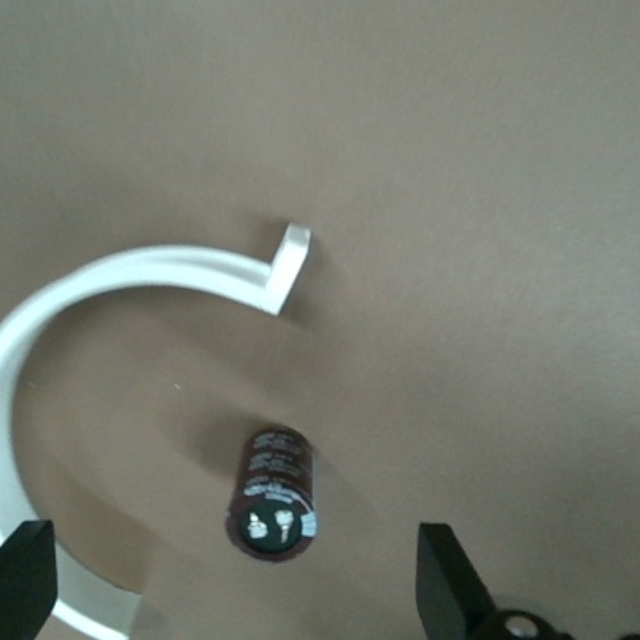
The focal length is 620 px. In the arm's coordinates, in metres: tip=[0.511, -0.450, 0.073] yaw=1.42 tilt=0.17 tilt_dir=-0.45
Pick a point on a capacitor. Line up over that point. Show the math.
Capacitor: pixel (273, 491)
Where the gripper would land: (247, 496)
Error right in the picture ≈ 0.009 m
Error up in the picture ≈ 0.001 m
Picture right, in the arm's axes = (cos(yaw), sin(yaw)) = (cos(1.42), sin(1.42)) = (0.150, 0.989)
Picture up, in the arm's axes = (-sin(yaw), cos(yaw)) = (-0.989, 0.150)
Move = error right × picture right + error up × picture up = 0.009 × (0.150, 0.989) + 0.001 × (-0.989, 0.150) = (0.000, 0.009) m
New position = tip + move = (0.511, -0.450) + (0.000, 0.009) = (0.511, -0.441) m
Distance to move = √(0.000² + 0.009²) = 0.009 m
Lined up already (within 0.02 m)? 0.009 < 0.02, so yes
